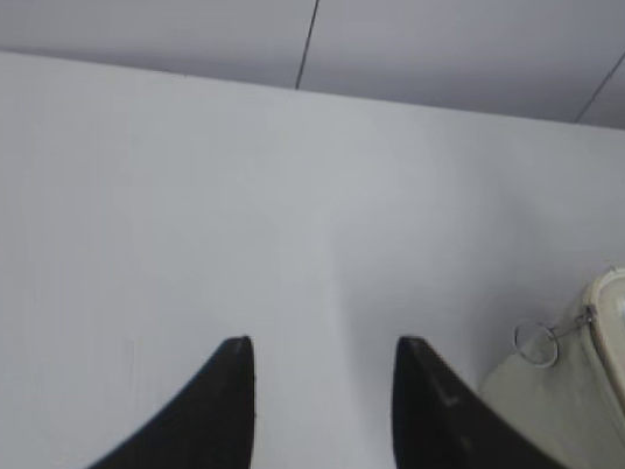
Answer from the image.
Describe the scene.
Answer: A plain, pale grey-white surface fills most of the view, with a greyer band with dark seams along the top. At the right edge is part of an off-white object with a small metal ring attached to it. Two dark gripper fingers point in from the bottom of the photo.
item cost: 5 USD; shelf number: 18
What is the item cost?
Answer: 5 USD
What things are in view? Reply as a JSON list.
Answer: ["pale grey-white surface", "off-white object", "metal ring", "two dark gripper fingers"]
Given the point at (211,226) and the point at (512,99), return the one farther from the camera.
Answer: The point at (512,99)
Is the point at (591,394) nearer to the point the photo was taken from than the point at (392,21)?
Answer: Yes
